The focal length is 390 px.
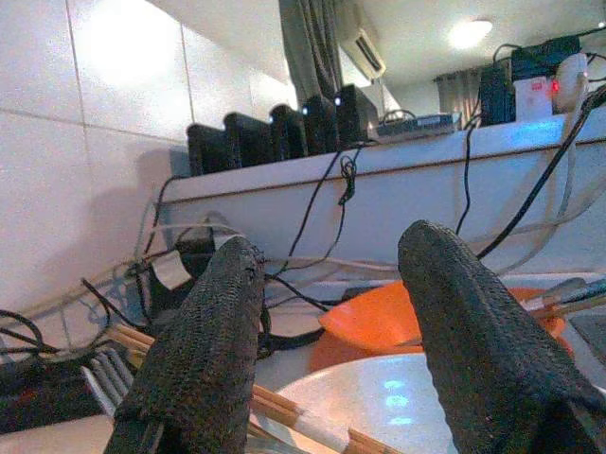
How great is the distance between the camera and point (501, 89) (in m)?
0.553

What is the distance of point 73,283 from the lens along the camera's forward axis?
578mm

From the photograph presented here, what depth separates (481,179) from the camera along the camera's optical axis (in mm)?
511

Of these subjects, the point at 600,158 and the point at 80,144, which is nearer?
the point at 600,158

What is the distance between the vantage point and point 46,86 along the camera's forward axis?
57.0 cm

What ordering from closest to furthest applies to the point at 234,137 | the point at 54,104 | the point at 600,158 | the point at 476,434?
the point at 476,434, the point at 600,158, the point at 54,104, the point at 234,137

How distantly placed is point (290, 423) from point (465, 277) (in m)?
0.127

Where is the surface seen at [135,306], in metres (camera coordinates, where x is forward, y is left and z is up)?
(0.659, 0.293, -0.135)

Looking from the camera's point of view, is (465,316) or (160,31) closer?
(465,316)

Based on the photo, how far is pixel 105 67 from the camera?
666mm

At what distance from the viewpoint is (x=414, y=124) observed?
496 millimetres

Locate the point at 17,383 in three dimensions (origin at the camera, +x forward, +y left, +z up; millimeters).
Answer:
(365, 276, -148)

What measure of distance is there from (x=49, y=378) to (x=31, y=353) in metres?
0.083

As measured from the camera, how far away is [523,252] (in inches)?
19.71

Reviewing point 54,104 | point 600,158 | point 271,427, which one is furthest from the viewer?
point 54,104

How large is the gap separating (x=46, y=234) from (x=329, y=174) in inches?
16.73

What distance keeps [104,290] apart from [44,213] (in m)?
0.152

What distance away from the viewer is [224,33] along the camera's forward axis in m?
1.020

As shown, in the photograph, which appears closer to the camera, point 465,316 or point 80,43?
point 465,316

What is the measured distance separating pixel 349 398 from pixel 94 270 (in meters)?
0.542

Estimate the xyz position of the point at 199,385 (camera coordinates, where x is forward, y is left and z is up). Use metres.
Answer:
(0.060, 0.017, -0.025)

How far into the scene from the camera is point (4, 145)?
1.681 ft

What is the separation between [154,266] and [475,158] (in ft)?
1.550
